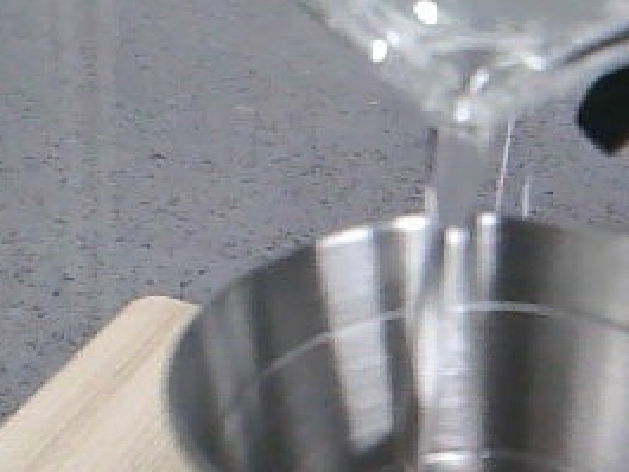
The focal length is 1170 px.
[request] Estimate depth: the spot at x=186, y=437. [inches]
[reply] About 3.4 in from the camera.
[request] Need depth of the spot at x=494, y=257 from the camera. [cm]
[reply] Somewhere near 10.6 cm.
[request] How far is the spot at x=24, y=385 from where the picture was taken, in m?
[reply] Depth: 0.345 m.
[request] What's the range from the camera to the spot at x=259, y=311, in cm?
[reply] Roughly 10.1 cm from the viewpoint.
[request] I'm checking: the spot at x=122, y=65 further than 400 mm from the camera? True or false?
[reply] true
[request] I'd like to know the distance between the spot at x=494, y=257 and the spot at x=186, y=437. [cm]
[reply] My estimate is 3.5 cm.
